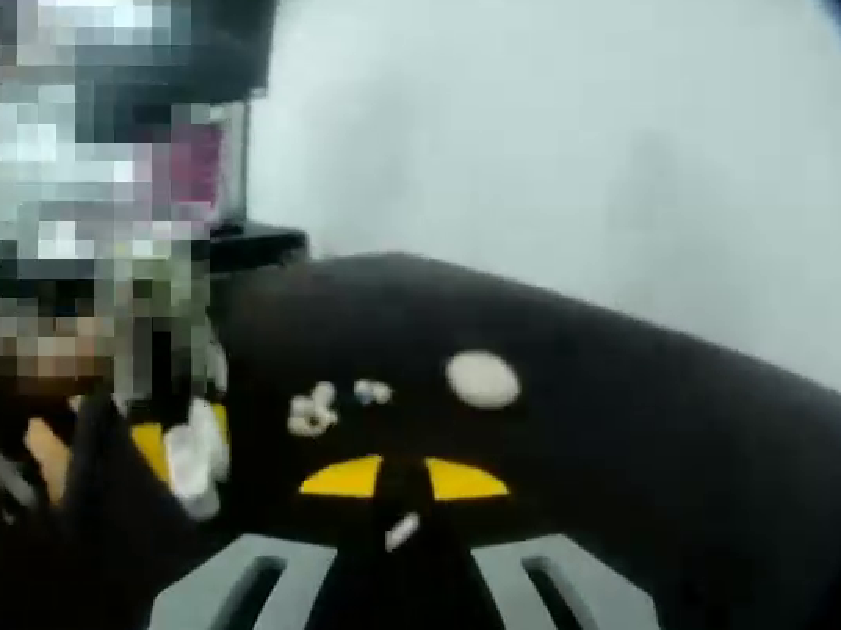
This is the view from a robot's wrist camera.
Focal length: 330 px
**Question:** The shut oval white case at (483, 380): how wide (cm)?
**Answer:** 5.6 cm

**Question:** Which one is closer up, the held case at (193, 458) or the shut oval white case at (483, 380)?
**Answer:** The held case

